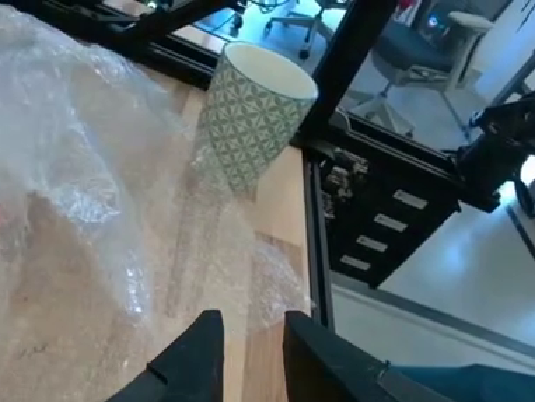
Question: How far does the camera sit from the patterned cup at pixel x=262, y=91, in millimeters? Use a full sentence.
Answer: The range from the camera to the patterned cup at pixel x=262, y=91 is 333 millimeters.

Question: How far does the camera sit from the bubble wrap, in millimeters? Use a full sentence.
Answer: The range from the camera to the bubble wrap is 290 millimeters.

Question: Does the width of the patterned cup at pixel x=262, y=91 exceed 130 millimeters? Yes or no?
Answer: no

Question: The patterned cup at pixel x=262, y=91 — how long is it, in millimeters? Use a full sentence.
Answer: At full length, the patterned cup at pixel x=262, y=91 measures close to 105 millimeters.

